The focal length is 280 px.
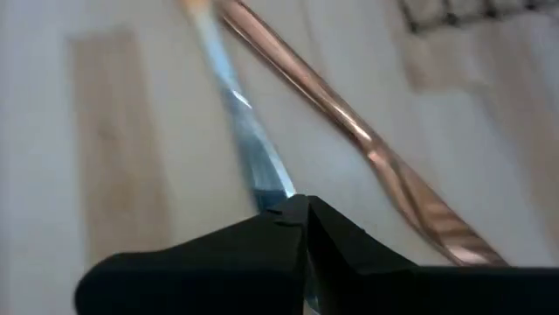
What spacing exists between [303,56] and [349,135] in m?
0.05

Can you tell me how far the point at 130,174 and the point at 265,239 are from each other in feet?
0.35

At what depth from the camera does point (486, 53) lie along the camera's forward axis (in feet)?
0.53

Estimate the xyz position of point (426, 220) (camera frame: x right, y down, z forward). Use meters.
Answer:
(0.073, 0.031, 0.141)

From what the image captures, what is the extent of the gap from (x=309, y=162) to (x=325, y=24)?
0.08 m

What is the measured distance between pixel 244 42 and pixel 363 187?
0.336 feet

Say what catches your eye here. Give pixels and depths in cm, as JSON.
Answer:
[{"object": "blade", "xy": [244, 114], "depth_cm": 15.0}]

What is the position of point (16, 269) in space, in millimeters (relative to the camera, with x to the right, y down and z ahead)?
(-122, 51, 130)

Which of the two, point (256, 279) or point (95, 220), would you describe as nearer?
point (256, 279)

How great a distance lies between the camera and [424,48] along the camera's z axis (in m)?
0.16

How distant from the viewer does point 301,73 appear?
0.507 ft

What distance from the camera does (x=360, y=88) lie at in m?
0.16

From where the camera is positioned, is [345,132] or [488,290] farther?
[345,132]

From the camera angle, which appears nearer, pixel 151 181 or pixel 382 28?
pixel 151 181

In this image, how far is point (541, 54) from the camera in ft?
0.54

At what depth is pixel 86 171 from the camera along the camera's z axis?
0.14 m

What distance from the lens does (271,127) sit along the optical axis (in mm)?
149

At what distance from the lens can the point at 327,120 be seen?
151 mm
